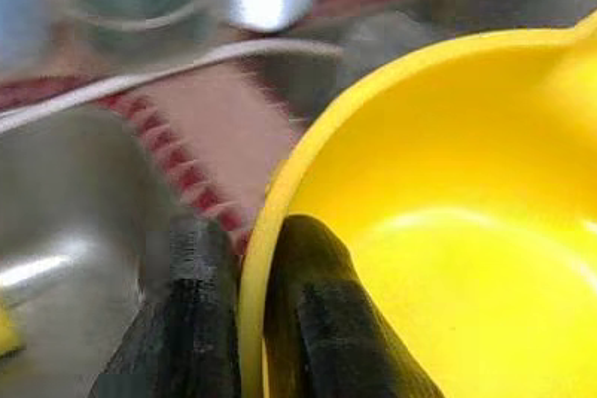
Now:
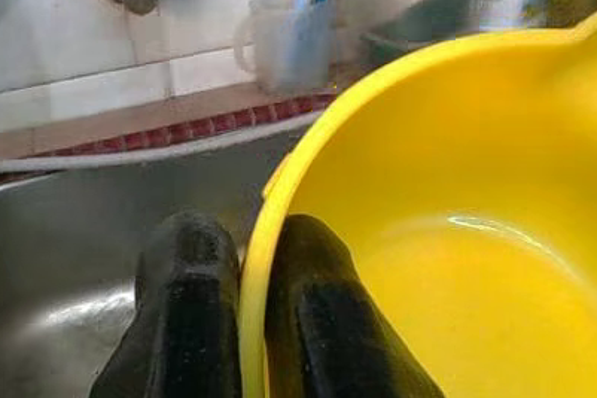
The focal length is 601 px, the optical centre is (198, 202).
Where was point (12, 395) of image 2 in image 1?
out of view
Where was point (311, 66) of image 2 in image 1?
[18, 40]
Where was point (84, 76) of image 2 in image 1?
out of view
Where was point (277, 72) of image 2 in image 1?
out of view
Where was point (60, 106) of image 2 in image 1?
out of view
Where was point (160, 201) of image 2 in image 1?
out of view
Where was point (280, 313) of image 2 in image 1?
on the gripper
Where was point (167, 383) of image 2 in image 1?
on the gripper
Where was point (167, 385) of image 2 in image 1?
on the gripper
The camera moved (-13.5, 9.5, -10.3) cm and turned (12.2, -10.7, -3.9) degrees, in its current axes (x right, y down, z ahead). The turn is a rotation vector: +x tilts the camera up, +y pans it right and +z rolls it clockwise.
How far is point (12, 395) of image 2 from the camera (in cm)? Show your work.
In image 1: out of view, so can't triangulate
Depth ~ 46.8 cm
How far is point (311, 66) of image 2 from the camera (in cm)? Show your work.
In image 1: (18, 40)
Lens distortion: small
Corrected for the turn = (18, 40) rotated by (-12.2, 10.7, 3.9) degrees = (146, 168)
Parallax in x = 146 - 311 = -165 px
Pixels from centre = 146 - 198 = -52 px
Depth = (focal length * move right - pixels from centre * move ahead) / parallax = (601 * (-13.5) - (-52) * (-10.3)) / (-165) = (-8113.5 - 535.6) / (-165) = -8649.1 / (-165) = 52.4 cm
